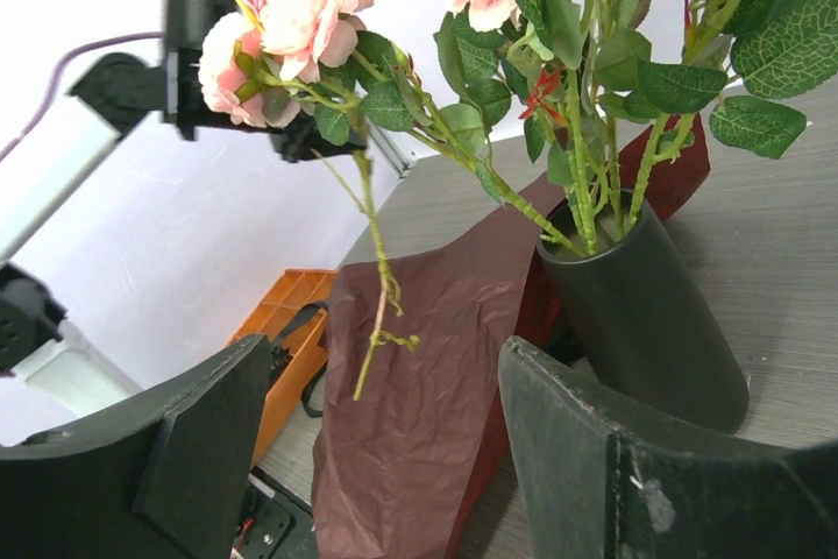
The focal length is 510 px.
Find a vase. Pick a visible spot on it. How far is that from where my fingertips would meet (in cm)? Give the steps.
Where the fingertips would meet: pixel (381, 347), depth ≈ 14.9 cm
Vase: pixel (648, 332), depth ≈ 31.8 cm
Forward = object depth - fingertip depth = 31.8 - 14.9 = 16.9 cm
Right of the fingertips ≈ 16.6 cm
Down from the fingertips ≈ 1.1 cm
Distance = √(forward² + right² + down²) = √(16.9² + 16.6² + 1.1²) = 23.7 cm
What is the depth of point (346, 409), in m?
0.605
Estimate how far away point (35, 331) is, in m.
0.457
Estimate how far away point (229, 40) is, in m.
0.315
